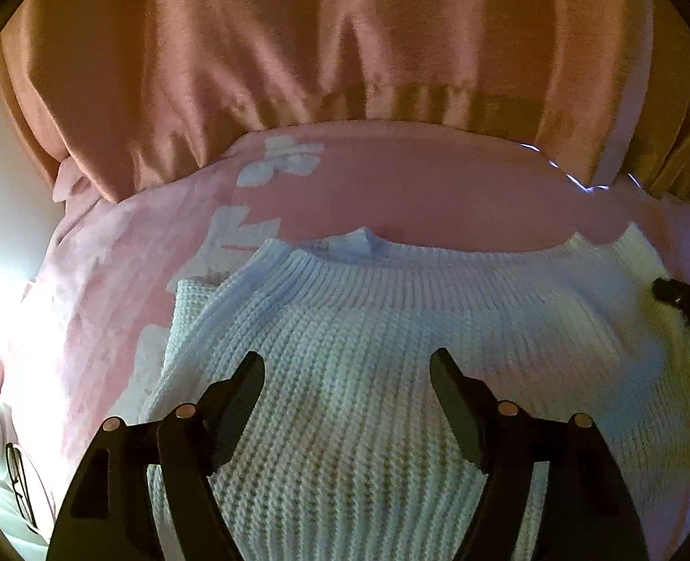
Q: What's the range from the camera to the small white knit sweater @ <383, 328>?
A: The small white knit sweater @ <383, 328> sits about 0.145 m away.
Q: For this image, determine the depth of the spot at pixel <266, 60>.
A: The spot at pixel <266, 60> sits about 0.209 m away.
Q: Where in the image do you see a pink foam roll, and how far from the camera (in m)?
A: I can't answer that: there isn't a pink foam roll in the photo.
